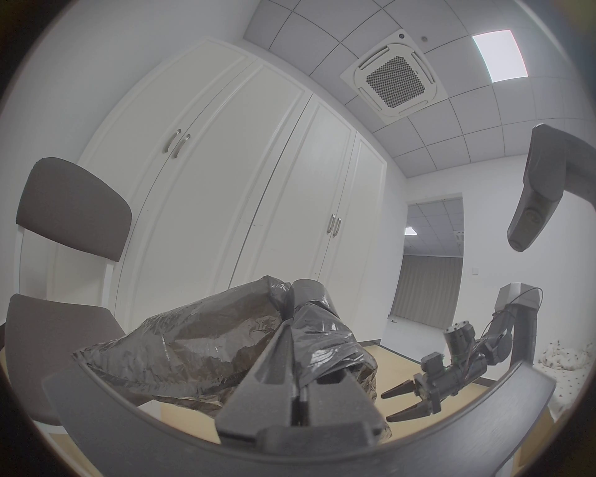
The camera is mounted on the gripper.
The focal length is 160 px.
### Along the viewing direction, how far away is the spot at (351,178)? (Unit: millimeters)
912

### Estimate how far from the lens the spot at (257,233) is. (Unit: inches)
24.8

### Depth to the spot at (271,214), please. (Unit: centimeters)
65.9

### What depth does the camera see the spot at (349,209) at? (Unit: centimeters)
89.9

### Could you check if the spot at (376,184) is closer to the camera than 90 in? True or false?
True

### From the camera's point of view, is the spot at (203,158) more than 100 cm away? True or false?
False

